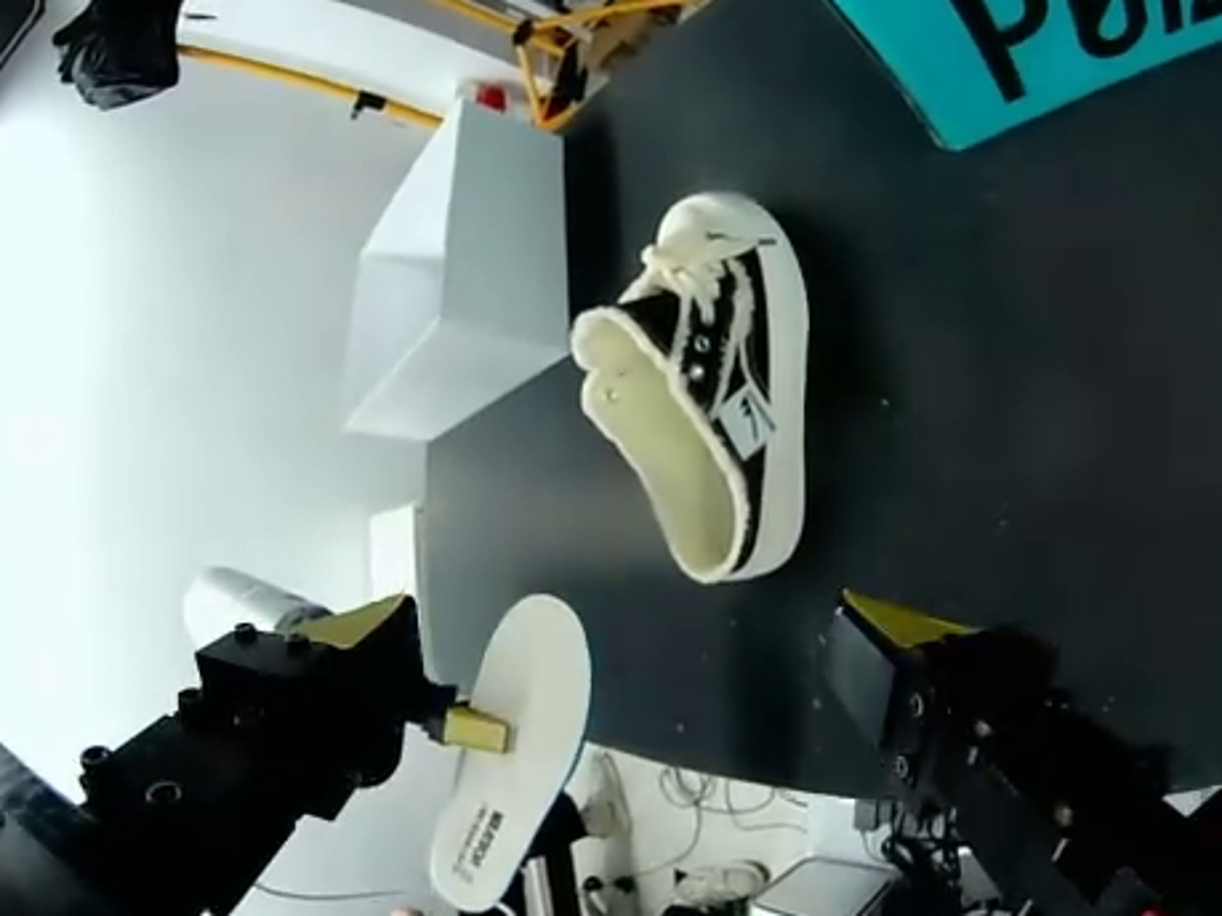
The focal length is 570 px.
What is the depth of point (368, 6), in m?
1.571
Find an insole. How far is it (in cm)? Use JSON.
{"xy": [507, 776], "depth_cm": 28.9}
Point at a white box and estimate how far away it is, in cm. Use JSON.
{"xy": [469, 267], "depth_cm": 49.3}
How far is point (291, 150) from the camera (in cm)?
155.1
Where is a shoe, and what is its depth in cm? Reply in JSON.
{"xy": [706, 403], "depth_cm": 29.5}
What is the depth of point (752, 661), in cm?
33.8
